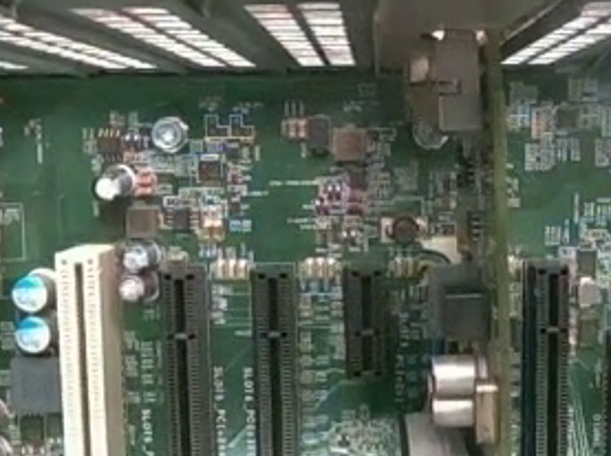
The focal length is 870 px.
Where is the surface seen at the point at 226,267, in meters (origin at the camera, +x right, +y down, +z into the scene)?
(-0.018, 0.009, 0.201)

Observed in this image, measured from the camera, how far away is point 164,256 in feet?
0.662

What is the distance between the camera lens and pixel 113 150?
20.1 centimetres

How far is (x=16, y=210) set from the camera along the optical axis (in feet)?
0.668

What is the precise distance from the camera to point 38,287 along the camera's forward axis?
0.649ft

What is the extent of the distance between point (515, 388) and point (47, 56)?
4.75 inches

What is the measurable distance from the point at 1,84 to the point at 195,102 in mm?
43

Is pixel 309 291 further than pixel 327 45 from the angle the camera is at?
Yes

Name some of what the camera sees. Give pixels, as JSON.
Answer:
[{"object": "gpu", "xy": [495, 346]}]

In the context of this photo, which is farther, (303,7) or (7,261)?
(7,261)

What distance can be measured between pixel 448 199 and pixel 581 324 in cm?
4.2

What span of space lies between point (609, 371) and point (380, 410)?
5.4 cm

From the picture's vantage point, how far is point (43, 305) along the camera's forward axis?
7.79 inches

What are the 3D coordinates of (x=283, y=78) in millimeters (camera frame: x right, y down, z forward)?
(-5, -34, 197)

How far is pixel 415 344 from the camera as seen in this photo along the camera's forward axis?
199mm

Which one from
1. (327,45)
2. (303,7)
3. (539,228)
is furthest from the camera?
(539,228)

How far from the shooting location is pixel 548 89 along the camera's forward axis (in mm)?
191

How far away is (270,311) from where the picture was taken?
19.8cm
